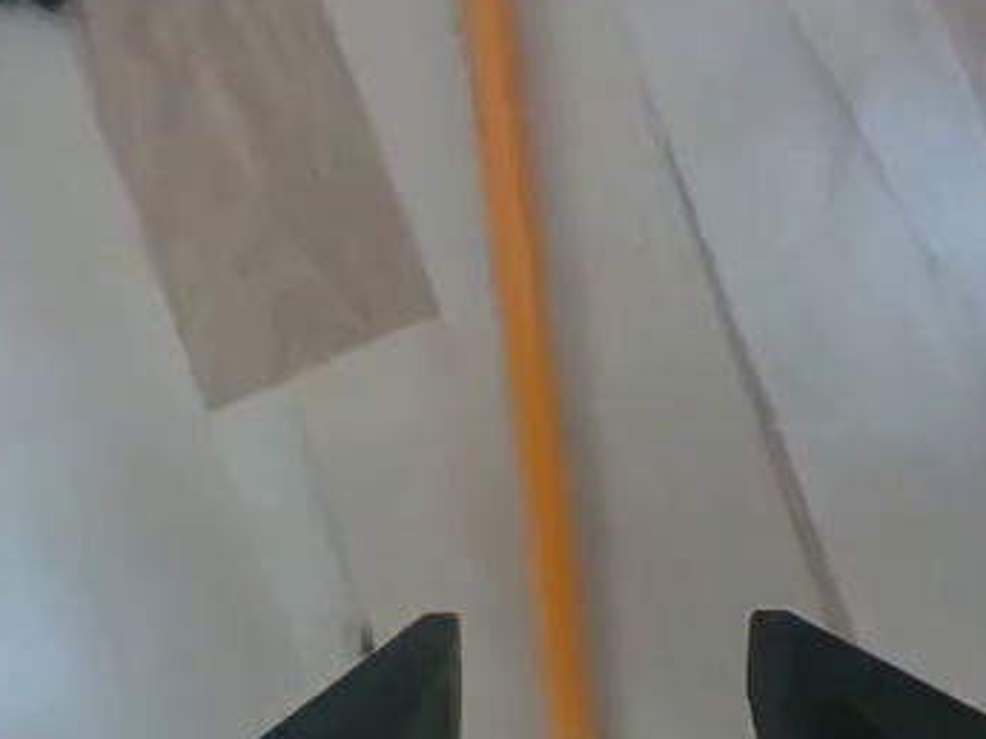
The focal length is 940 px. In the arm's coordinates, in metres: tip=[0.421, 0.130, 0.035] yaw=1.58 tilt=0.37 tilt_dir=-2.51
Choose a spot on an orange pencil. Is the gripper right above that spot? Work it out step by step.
Orange pencil: at (566, 711)
Going straight down, the gripper lands at: (639, 582)
Offset right in the image ~ -0.011 m
Offset up in the image ~ -0.021 m
Image right, in the arm's axes = (cos(yaw), sin(yaw)) = (cos(1.58), sin(1.58)) = (-0.009, 1.000)
Image up, in the arm's axes = (-sin(yaw), cos(yaw)) = (-1.000, -0.009)
Move = offset right * image right + offset up * image up = -0.011 * (-0.009, 1.000) + (-0.021) * (-1.000, -0.009) = (0.021, -0.011) m
Target = tip + move = (0.421, 0.130) + (0.021, -0.011) = (0.442, 0.119) m
Length of the move = sqrt(0.021**2 + (-0.011)**2) = 0.024 m
Lined up (within 0.02 m)? 0.024 >= 0.02, so no
